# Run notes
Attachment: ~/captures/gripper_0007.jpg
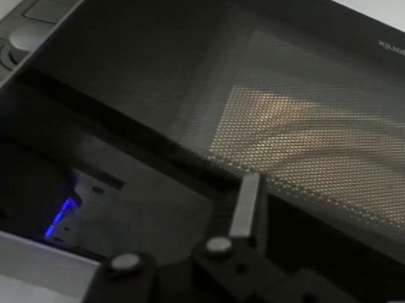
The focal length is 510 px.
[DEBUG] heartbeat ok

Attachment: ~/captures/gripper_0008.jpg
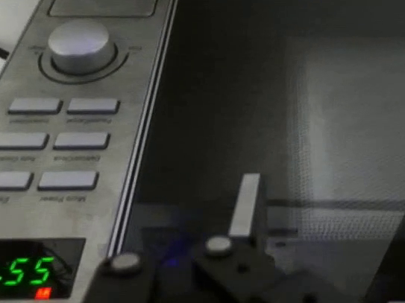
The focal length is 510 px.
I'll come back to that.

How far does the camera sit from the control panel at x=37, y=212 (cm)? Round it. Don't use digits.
twenty-two centimetres
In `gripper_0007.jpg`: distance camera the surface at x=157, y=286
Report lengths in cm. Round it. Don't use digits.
eleven centimetres
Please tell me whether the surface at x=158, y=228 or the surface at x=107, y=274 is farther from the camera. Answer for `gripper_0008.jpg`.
the surface at x=158, y=228
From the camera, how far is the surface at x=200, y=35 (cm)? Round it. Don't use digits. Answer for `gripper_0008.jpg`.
thirty centimetres
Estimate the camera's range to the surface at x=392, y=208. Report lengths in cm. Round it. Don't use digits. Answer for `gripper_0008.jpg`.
twenty-one centimetres
